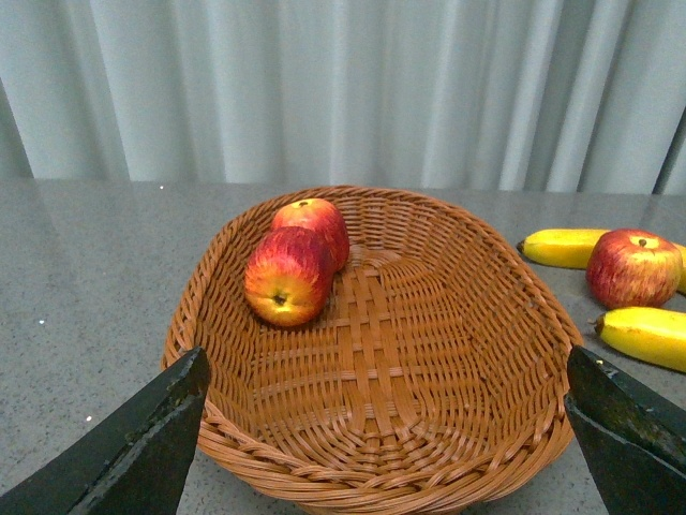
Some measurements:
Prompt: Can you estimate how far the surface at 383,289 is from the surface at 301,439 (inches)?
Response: The segment joining the surface at 301,439 and the surface at 383,289 has a length of 6.7 in.

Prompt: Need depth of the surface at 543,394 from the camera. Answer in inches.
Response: The z-distance from the camera to the surface at 543,394 is 8.9 in.

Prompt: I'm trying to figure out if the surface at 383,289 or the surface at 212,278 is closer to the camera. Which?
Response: Weighing the surface at 383,289 against the surface at 212,278 for camera distance, the nearer is the surface at 212,278.

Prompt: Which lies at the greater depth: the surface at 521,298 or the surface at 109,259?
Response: Between the surface at 521,298 and the surface at 109,259, the one lying at greater depth is the surface at 109,259.

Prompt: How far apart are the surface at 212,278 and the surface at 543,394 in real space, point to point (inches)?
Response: The actual distance between the surface at 212,278 and the surface at 543,394 is close to 8.8 in.

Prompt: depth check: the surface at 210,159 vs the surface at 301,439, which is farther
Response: As for the surface at 210,159 and the surface at 301,439, the farther away is the surface at 210,159.

